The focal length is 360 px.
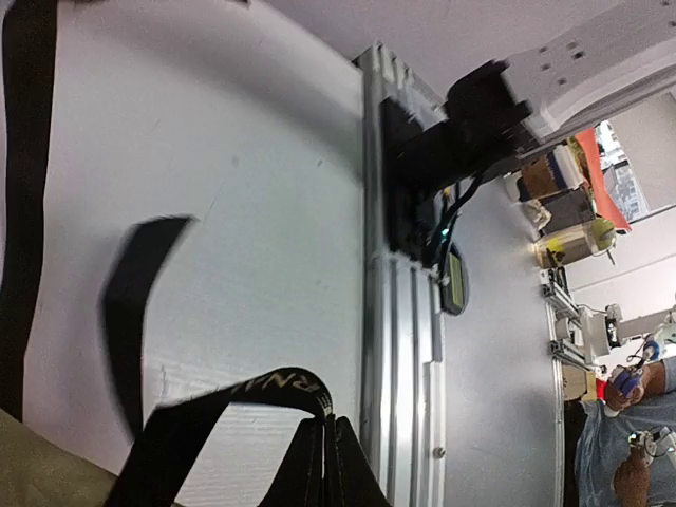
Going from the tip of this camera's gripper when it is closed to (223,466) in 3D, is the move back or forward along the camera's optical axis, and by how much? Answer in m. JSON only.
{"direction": "forward", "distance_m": 0.079}

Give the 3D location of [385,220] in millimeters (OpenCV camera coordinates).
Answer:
(51, -24, 323)

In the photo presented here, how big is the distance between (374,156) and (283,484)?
0.329 meters

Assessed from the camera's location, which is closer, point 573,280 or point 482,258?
point 482,258

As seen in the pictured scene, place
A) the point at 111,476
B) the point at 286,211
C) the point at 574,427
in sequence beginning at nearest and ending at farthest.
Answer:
the point at 111,476
the point at 286,211
the point at 574,427

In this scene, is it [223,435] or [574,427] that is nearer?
[223,435]

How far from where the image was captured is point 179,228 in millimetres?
204

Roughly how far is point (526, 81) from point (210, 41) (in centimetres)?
26.6

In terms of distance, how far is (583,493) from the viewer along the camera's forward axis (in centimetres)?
59.4

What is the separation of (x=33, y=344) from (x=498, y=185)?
681 mm

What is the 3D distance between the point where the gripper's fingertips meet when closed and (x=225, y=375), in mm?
120

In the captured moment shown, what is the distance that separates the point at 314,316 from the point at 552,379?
560 millimetres

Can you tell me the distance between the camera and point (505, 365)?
0.416 metres

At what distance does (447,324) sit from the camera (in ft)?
1.129

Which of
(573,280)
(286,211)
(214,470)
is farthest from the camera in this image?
(573,280)

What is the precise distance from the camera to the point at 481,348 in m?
0.381

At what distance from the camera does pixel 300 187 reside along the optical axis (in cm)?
28.5

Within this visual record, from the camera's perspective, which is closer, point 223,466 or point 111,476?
point 111,476

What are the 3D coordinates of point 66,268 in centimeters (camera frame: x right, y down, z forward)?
(-13.5, 1.1, 15.1)

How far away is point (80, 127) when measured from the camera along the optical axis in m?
0.174

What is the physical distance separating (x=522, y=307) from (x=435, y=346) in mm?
293

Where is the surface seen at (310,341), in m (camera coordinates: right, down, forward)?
(-0.013, 0.066, 0.244)

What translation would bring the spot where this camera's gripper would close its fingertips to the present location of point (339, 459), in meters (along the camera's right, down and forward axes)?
(0.002, -0.005, -0.024)

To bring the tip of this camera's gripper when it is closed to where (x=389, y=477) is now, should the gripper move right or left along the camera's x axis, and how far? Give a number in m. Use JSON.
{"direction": "right", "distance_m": 0.046}

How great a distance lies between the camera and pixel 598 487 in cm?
58.3

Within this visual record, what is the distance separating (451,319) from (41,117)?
1.271ft

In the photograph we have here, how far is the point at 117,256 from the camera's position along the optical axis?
0.568ft
